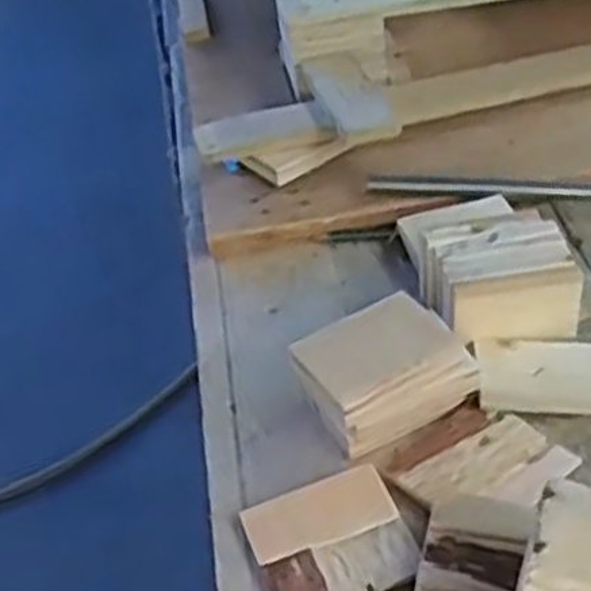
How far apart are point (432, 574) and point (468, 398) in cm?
14.2

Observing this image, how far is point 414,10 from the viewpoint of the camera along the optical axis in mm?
930

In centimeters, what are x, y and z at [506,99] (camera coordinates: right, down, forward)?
(19.1, -17.8, 87.9)

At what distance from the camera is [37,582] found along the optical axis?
4.361ft

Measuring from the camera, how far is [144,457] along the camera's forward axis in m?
1.417

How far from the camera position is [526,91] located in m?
0.879

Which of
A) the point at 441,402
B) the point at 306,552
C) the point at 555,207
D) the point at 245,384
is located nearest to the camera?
the point at 306,552

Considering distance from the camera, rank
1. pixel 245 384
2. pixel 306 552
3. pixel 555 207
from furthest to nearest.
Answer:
pixel 555 207 > pixel 245 384 > pixel 306 552

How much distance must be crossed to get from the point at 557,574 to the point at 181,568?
88.6 centimetres

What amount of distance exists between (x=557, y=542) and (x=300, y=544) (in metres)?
0.163

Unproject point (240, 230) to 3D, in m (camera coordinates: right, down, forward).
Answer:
(-0.044, -0.052, 0.806)

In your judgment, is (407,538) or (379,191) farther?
(379,191)

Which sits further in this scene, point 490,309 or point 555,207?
point 555,207

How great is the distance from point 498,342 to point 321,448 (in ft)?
0.472

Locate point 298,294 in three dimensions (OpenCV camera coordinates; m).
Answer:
(0.003, -0.001, 0.766)

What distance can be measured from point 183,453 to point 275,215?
65.6 centimetres

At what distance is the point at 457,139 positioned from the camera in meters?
0.865

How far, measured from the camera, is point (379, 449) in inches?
25.01

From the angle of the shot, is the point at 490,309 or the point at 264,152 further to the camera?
the point at 264,152

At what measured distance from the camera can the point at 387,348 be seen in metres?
0.615

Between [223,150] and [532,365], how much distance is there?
33.5cm

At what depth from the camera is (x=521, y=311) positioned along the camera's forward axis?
0.666 metres

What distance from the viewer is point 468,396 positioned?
63.9 centimetres
